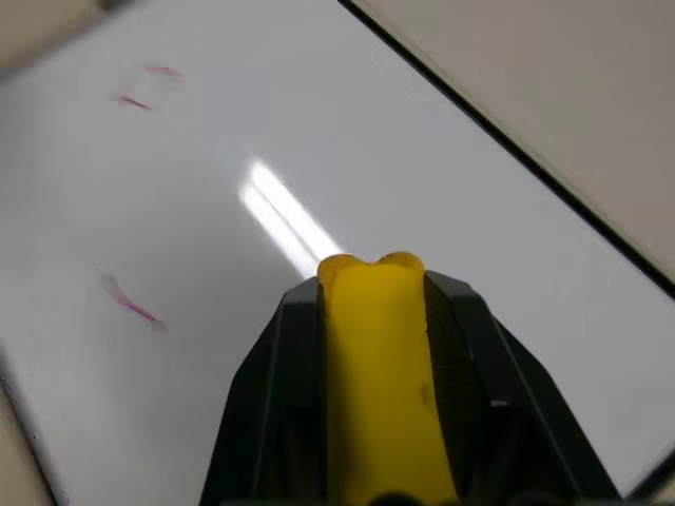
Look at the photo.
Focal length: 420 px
Q1. camera to point column 431, row 490 distance pls
A1. about 7.5 cm

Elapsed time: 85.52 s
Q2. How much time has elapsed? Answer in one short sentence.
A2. The elapsed time is 85.52 s.

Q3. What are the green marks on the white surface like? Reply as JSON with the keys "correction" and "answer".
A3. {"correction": "The marks are pink or magenta, not green.", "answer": "They are a few short, partly smudged streaks."}

Q4. Estimate depth: point column 544, row 375.
A4. about 6.7 cm

Q5. what depth is the point at column 374, row 369 at
A5. about 8.6 cm

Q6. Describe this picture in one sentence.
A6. A black and yellow gripper is in front of a glossy white board that has a few short pinkish marks and a bright reflection of a light.

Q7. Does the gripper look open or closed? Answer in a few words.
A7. It looks closed.

